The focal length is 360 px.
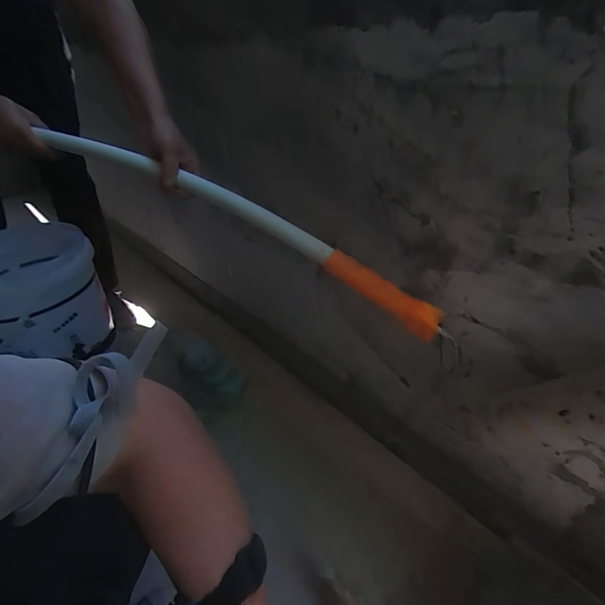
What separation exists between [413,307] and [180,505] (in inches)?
11.88

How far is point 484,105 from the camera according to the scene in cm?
35.0

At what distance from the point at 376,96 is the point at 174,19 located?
0.429 metres

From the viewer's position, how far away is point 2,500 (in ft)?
0.653

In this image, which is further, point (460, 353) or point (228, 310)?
point (228, 310)

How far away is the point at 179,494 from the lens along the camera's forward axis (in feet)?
0.874

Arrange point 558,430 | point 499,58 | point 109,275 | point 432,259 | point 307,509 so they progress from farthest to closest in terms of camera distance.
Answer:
point 109,275 → point 307,509 → point 432,259 → point 558,430 → point 499,58

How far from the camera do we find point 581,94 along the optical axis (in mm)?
295

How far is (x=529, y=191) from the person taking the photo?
13.90 inches

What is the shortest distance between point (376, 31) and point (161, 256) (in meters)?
0.898

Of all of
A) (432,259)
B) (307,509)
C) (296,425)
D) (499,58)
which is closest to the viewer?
(499,58)

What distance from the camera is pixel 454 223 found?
426 mm

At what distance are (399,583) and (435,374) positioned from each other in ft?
1.053

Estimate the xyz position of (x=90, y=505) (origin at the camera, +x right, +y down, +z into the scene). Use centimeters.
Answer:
(-23.8, 22.8, 40.6)

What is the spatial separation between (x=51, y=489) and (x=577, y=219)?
461 millimetres

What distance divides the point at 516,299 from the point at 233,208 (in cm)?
36.1

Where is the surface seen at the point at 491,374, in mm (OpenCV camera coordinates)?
(246, 93, 471)

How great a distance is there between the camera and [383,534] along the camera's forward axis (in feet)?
2.015

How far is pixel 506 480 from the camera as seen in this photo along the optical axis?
52.6 cm

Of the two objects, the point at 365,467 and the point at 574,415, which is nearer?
the point at 574,415

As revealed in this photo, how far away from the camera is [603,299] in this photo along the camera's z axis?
348mm

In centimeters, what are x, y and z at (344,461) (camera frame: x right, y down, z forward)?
(8.5, 32.1, 72.7)

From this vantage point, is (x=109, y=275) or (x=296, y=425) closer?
(x=296, y=425)
